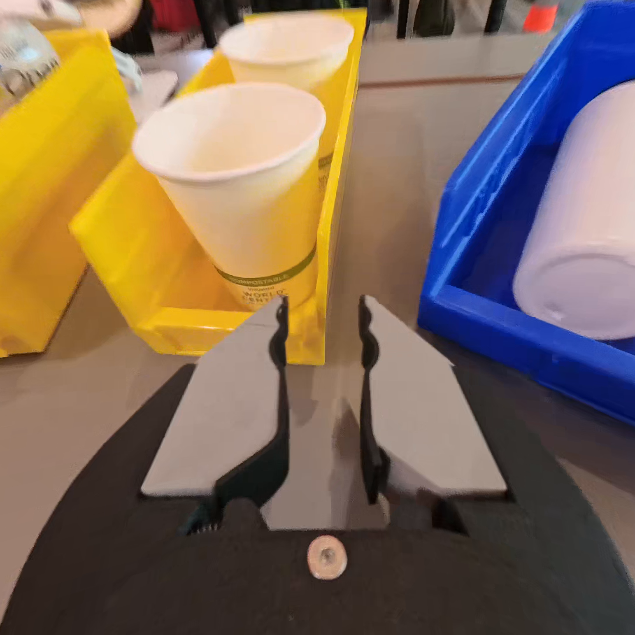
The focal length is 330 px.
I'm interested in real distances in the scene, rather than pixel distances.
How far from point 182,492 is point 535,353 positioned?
15.4 centimetres

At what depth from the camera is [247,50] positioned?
0.755ft

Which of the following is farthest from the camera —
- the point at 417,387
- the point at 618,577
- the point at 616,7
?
the point at 616,7

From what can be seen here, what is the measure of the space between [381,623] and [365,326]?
91 millimetres

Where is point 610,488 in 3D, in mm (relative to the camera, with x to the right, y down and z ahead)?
(139, 82, 150)

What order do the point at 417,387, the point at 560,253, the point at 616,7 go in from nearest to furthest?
the point at 417,387
the point at 560,253
the point at 616,7

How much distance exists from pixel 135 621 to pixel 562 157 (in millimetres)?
308

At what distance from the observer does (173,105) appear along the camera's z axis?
176 millimetres

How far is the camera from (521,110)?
0.623ft

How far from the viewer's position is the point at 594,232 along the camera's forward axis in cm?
15.7

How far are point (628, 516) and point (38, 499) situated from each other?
28.7cm

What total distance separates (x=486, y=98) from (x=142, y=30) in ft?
7.918

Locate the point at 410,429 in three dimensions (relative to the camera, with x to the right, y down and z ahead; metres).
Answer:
(0.021, 0.025, 0.073)

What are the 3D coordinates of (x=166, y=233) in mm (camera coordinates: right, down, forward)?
(-85, -47, 193)

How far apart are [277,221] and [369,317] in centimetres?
7.5

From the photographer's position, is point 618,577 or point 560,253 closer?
point 618,577

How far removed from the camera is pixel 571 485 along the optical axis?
6.1cm

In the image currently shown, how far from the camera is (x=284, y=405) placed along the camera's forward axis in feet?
0.265

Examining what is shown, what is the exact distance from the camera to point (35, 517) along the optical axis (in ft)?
0.547

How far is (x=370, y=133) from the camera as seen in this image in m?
0.370

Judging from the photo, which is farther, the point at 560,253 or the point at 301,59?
the point at 301,59

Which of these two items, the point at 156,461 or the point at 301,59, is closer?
the point at 156,461

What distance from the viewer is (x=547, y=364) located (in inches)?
5.86
